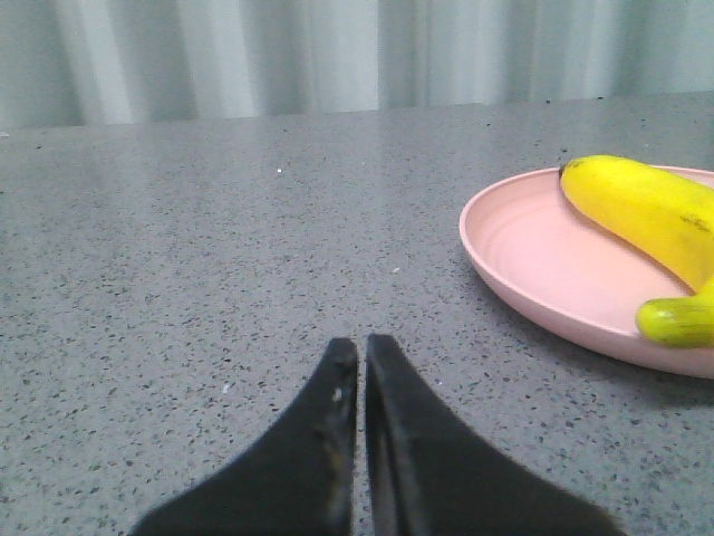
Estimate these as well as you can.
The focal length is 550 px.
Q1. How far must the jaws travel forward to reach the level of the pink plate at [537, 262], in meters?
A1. Close to 0.183 meters.

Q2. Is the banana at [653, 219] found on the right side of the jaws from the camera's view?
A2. yes

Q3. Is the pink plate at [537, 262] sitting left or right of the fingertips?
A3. The answer is right.

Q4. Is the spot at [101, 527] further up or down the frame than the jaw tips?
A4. In the frame, the spot at [101, 527] appears further down.

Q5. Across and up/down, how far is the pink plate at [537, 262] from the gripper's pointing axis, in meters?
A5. Move 0.102 meters right and 0.044 meters down.

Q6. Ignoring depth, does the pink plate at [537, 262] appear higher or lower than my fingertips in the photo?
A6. In the photo, the pink plate at [537, 262] appears higher than the fingertips.

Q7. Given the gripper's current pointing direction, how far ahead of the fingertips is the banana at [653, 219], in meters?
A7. 0.166 meters forward.

